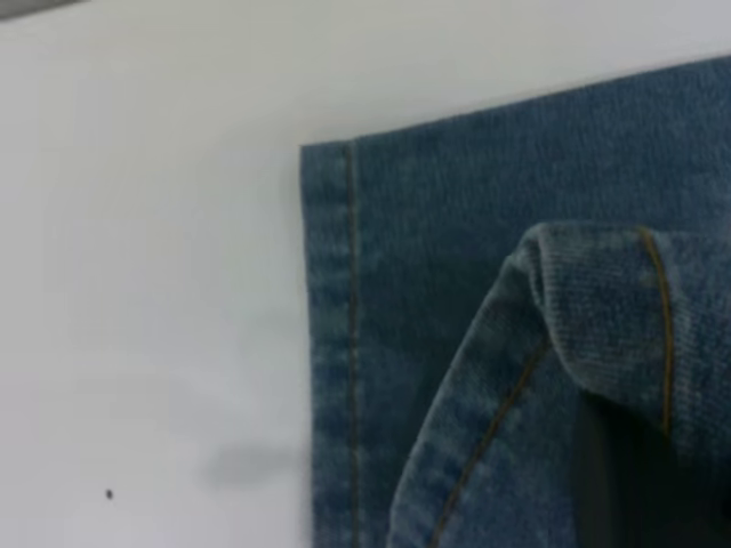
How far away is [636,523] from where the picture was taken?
86 mm

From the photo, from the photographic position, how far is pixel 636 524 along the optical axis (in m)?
0.09

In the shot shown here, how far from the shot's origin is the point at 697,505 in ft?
0.30

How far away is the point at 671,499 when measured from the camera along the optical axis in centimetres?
9.2

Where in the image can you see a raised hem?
[594, 309]
